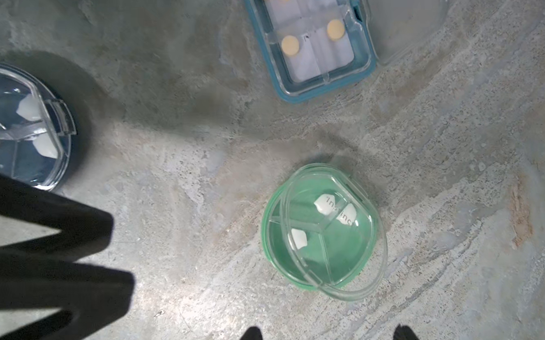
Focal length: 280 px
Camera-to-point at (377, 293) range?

20cm.

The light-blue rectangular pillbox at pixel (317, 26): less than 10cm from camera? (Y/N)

N.

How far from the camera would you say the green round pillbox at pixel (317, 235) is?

18cm.

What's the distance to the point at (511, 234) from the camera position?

19cm.

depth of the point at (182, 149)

20cm.

